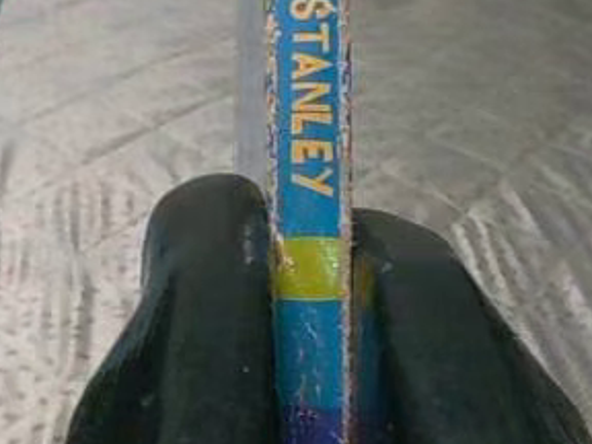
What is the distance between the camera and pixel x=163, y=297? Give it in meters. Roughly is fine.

0.07 m from the camera.

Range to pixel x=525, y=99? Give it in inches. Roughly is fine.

The depth is 38 in.

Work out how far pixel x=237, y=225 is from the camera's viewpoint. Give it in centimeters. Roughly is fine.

Depth: 8 cm.

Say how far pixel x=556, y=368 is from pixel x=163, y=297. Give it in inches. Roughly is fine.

About 23 in, straight-line.

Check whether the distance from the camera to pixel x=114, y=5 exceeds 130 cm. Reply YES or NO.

NO.

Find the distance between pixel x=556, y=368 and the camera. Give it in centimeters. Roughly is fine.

Maybe 62 cm.

